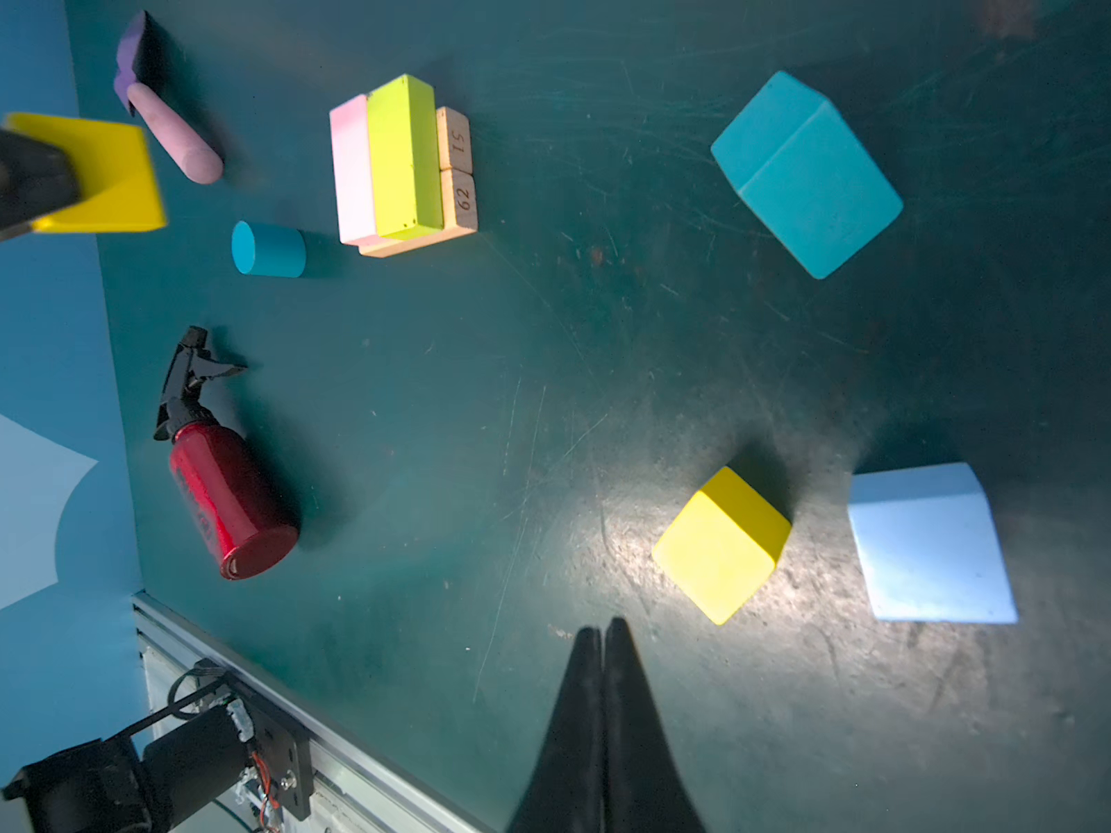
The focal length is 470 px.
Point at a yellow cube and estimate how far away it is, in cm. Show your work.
Position in the image: (720, 543)
Opposite edges: (682, 590), (765, 500)
Span in pixels = sqrt((765 - 682)^2 + (590 - 500)^2) = 122 px
Actual span ≈ 4.0 cm
Distance from the camera = focal length * actual span / span in pixels = 470 * 4.0 / 122 = 15.4 cm
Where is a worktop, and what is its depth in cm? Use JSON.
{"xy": [496, 403], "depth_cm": 22.9}
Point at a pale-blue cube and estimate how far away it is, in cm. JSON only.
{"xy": [930, 543], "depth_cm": 11.6}
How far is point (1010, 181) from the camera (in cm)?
12.5
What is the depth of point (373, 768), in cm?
32.2
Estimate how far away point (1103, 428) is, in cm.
12.0
